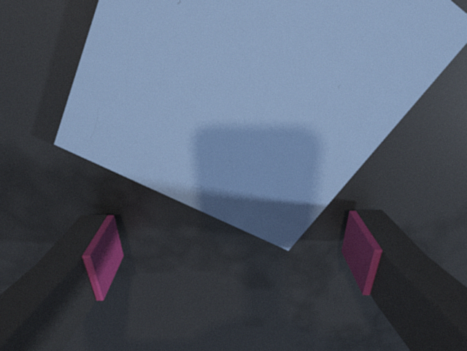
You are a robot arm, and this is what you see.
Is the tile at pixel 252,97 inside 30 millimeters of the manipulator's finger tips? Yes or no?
No.

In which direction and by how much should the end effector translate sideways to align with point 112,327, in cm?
Left: 5.1 centimeters.

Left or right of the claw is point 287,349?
Right.

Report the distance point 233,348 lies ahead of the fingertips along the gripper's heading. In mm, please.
5 millimeters.

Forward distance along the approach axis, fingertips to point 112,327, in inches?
0.2 inches.

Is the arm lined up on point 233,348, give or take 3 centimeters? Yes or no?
No.

